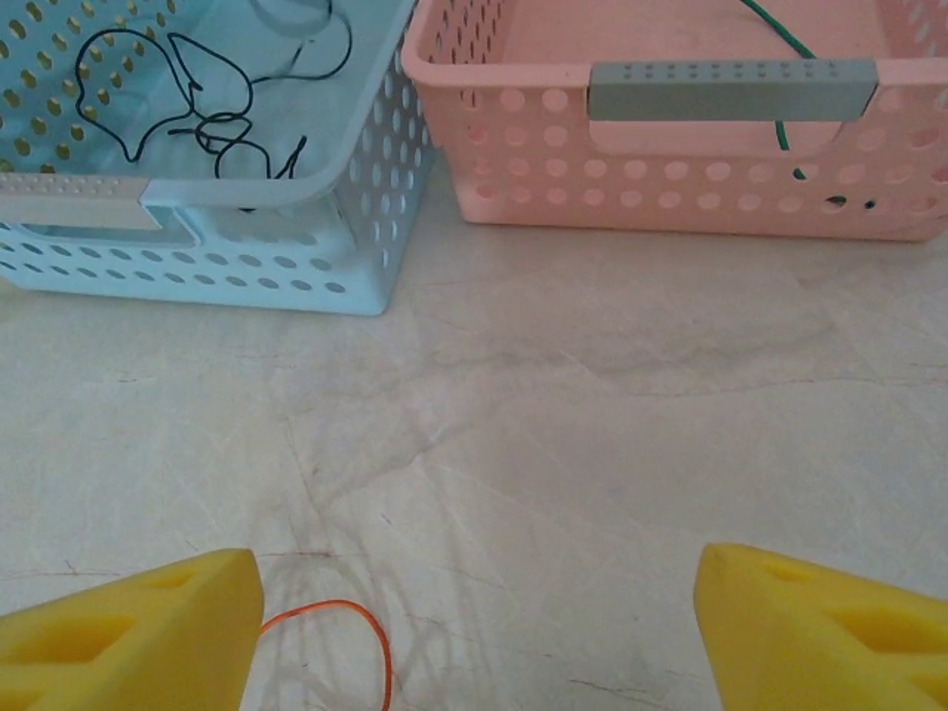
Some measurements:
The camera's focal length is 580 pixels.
Prompt: Suppose someone pokes the blue basket located at (94,222) so it slides right in the picture; does it go toward the centre or away from the centre of the frame?
Response: toward the centre

Prompt: If the image were flipped top to bottom before planning, on which side, left or right, would the blue basket located at (94,222) appear?
Response: left

